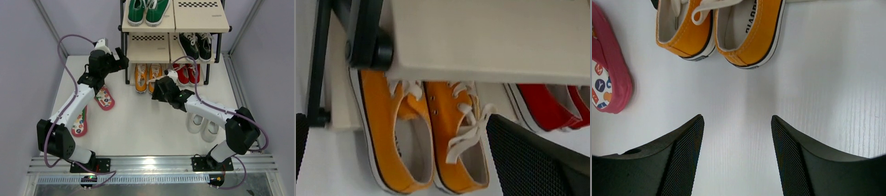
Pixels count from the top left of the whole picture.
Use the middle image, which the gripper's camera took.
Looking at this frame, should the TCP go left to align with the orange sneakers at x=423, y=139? no
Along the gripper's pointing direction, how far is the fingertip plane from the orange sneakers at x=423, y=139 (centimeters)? 10.0
